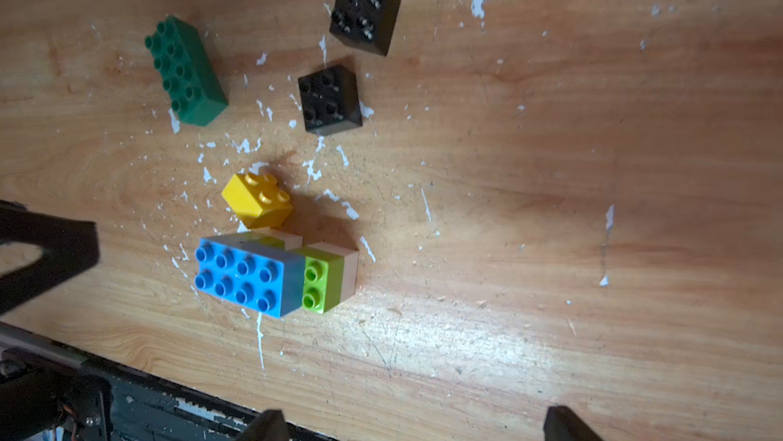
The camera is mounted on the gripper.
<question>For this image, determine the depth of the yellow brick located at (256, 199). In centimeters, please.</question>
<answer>That's 21.1 cm.</answer>
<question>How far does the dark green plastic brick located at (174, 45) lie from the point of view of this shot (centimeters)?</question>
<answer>I'd estimate 22.7 cm.</answer>
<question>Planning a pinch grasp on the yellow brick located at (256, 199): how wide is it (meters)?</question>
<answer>My estimate is 0.034 m.</answer>
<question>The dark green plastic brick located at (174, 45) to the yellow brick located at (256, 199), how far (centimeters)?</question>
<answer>Looks like 12.5 cm.</answer>
